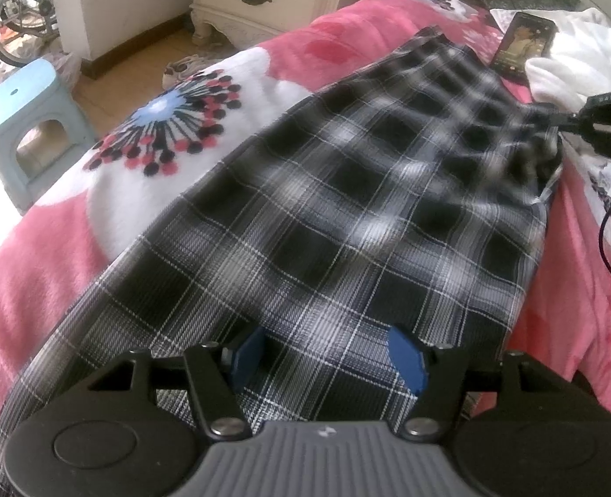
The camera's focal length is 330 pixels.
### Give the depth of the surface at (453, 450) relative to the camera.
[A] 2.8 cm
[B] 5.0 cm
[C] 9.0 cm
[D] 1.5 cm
B

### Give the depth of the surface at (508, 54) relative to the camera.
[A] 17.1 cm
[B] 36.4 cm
B

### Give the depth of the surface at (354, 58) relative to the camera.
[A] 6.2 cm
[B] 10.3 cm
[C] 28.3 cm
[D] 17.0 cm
C

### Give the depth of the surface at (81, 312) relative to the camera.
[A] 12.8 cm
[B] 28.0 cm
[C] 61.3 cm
A

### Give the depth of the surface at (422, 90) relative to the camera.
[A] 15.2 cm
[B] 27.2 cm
B

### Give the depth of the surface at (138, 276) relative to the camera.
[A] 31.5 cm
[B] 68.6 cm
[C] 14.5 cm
C

